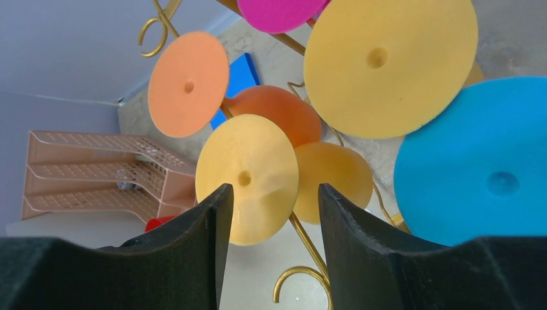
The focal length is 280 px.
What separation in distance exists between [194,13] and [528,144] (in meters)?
0.657

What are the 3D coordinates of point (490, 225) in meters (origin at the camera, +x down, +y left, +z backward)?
(0.024, -0.078, -0.103)

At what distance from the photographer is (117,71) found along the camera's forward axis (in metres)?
0.769

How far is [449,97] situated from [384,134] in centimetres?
2.8

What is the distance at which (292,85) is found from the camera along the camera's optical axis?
0.543 m

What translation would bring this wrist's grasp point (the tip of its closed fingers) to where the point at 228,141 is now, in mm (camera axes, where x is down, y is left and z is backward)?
(-26, 29, -21)

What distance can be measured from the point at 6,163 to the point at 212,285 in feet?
3.019

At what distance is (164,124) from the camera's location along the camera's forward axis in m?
0.193

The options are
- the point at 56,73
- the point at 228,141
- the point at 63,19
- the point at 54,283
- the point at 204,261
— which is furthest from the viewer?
the point at 56,73

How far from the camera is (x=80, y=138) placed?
2.165ft

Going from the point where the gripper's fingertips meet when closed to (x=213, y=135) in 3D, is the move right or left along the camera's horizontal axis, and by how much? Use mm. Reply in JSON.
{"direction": "left", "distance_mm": 39}

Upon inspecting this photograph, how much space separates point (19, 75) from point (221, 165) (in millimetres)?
848

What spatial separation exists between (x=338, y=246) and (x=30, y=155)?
2.571ft

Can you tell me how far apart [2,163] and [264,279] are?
730 millimetres

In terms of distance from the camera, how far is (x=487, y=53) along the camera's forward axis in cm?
37.0

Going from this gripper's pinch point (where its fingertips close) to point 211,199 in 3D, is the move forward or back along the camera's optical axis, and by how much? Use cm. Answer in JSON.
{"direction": "back", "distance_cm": 3.4}

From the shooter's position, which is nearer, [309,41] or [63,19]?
[309,41]

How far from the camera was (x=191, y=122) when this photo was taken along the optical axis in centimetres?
18.3

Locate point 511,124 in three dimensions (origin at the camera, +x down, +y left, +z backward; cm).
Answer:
(-1.2, -8.2, -9.7)

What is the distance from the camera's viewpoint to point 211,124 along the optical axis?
0.654m

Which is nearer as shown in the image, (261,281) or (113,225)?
(261,281)

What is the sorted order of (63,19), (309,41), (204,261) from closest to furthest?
(204,261)
(309,41)
(63,19)

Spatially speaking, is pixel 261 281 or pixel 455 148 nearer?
pixel 455 148

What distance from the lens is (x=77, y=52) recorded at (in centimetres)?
65.9

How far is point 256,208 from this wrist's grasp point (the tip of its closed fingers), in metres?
0.018

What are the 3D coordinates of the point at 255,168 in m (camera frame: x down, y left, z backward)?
(0.005, 0.013, -0.160)

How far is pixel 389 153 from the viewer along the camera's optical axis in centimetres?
44.4
